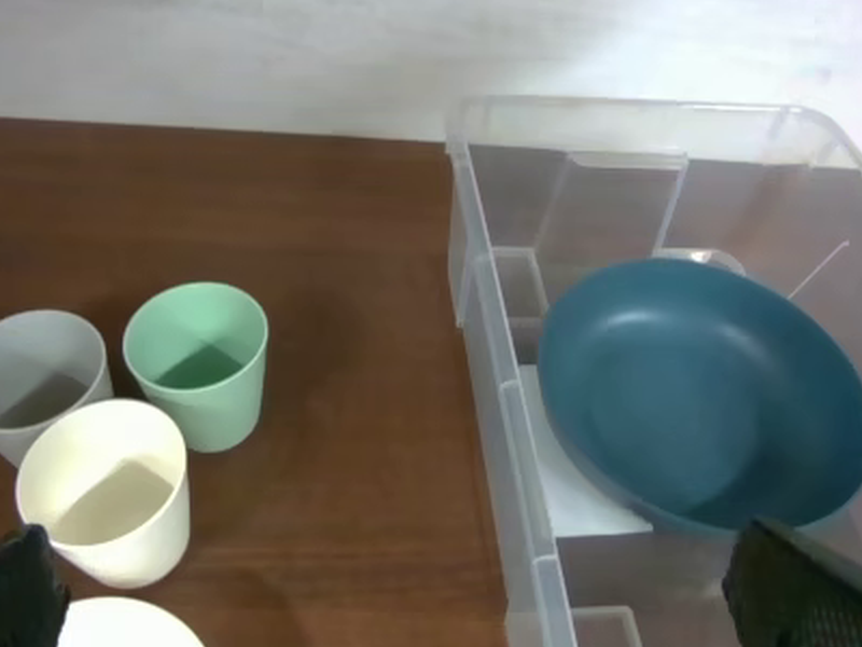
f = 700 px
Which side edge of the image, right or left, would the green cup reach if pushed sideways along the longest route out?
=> right
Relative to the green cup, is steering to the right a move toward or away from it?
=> away from
